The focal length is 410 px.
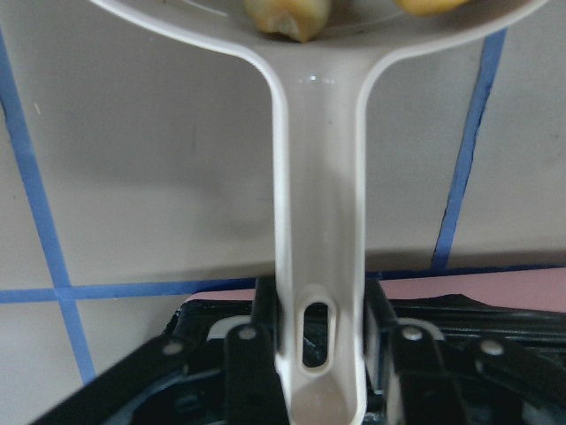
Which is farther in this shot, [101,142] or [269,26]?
[101,142]

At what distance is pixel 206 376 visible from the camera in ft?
0.33

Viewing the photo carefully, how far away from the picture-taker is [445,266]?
266mm

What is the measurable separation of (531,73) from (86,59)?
0.757 ft

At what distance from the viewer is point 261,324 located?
112 millimetres

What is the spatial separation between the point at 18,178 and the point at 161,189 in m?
0.07

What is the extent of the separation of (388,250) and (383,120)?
8.1 cm

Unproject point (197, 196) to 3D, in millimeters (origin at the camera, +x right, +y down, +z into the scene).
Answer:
(-49, -8, 225)

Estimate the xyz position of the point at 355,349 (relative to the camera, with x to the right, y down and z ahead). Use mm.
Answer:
(24, 48, 144)

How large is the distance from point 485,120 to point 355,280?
0.15 m

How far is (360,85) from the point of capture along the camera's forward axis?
0.449 feet

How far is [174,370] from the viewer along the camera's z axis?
94 millimetres

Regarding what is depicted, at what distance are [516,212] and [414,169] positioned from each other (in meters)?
0.08

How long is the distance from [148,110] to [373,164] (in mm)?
123

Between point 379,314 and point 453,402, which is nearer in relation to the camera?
point 453,402

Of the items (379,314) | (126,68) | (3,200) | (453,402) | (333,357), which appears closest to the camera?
(453,402)

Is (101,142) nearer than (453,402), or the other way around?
(453,402)

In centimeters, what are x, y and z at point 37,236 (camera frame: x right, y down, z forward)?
(-13.7, 1.4, 22.4)

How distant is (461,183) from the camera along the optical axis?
243mm

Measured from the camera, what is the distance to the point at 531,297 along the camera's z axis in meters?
0.25

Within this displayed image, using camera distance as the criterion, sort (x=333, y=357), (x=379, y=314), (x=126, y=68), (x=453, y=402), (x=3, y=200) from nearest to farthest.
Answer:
(x=453, y=402), (x=379, y=314), (x=333, y=357), (x=126, y=68), (x=3, y=200)

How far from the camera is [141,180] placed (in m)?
0.22

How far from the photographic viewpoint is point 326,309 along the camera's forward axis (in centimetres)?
16.0
